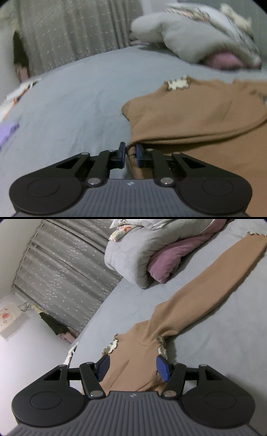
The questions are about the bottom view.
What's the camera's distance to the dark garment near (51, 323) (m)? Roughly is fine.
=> ~2.25 metres
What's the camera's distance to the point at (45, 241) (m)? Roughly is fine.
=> ~1.55 metres
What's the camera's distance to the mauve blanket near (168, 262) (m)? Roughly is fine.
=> ~0.34 metres
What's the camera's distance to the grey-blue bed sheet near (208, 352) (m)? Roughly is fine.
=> ~0.15 metres
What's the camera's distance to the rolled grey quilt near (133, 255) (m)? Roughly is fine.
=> ~0.38 metres
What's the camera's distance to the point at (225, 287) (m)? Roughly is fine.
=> ~0.16 metres
